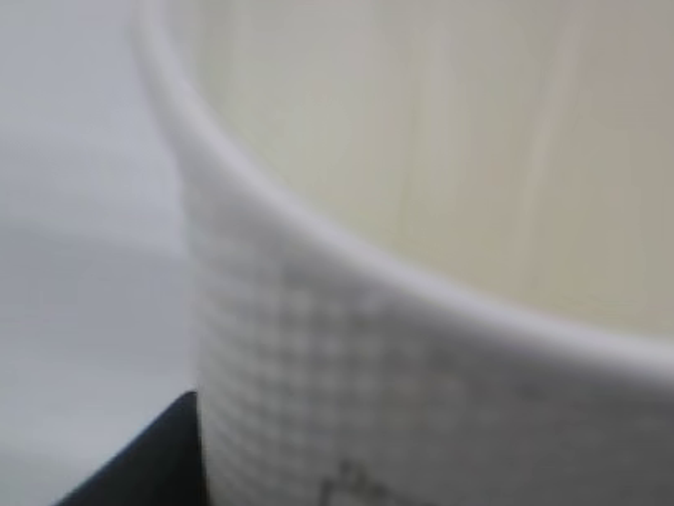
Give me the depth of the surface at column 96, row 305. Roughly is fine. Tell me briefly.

Depth: 12 inches.

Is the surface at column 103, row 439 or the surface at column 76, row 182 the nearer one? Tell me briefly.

It looks like the surface at column 103, row 439 is nearer.

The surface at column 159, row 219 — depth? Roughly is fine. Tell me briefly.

I'd estimate 14 inches.

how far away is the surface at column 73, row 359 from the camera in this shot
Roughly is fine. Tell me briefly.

About 11 inches from the camera.

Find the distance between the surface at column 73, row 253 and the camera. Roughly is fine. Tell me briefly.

13 inches or so.

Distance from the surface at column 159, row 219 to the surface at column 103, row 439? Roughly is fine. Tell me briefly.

roughly 4 inches

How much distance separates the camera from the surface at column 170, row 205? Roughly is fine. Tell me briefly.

The depth is 14 inches.

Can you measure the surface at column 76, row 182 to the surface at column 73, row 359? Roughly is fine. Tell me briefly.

It comes to 4 inches.

